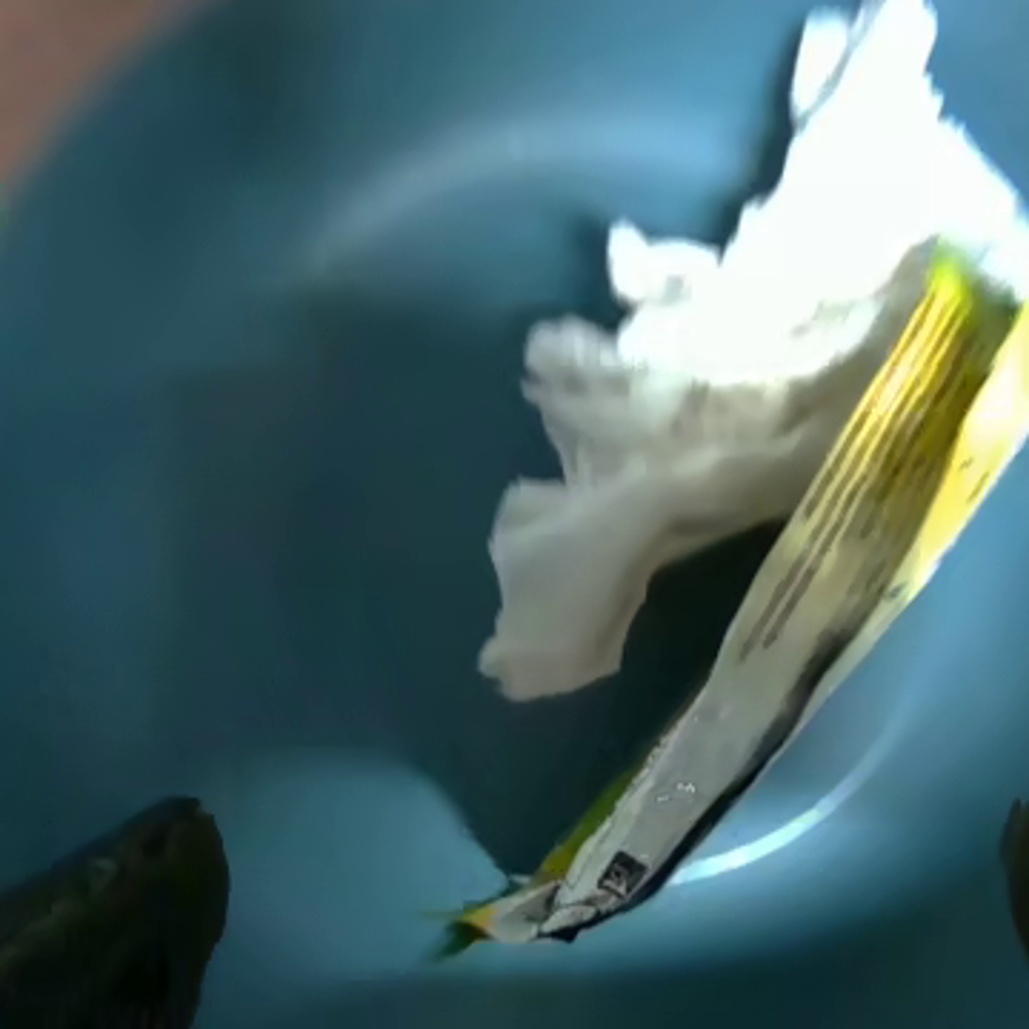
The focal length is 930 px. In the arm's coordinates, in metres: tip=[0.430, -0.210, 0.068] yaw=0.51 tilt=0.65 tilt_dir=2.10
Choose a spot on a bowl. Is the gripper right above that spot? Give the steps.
Bowl: at (221, 424)
Going straight down, the gripper lands at: (598, 824)
Offset right in the picture ≈ -0.070 m
Offset up in the picture ≈ 0.062 m
Picture right, in the arm's axes = (cos(yaw), sin(yaw)) = (cos(0.51), sin(0.51)) = (0.873, 0.488)
Picture up, in the arm's axes = (-sin(yaw), cos(yaw)) = (-0.488, 0.873)
Move = offset right × picture right + offset up × picture up = -0.070 × (0.873, 0.488) + 0.062 × (-0.488, 0.873) = (-0.091, 0.020) m
Goal = tip + move = (0.430, -0.210) + (-0.091, 0.020) = (0.339, -0.190) m
Length of the move = √((-0.091)² + 0.020²) = 0.093 m
Lined up (within 0.02 m)? 0.093 ≥ 0.02, so no
